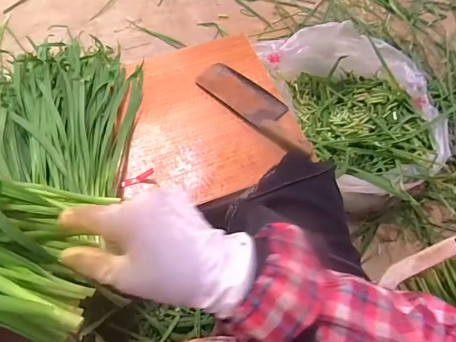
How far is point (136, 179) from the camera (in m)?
0.629
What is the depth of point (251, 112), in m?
0.679
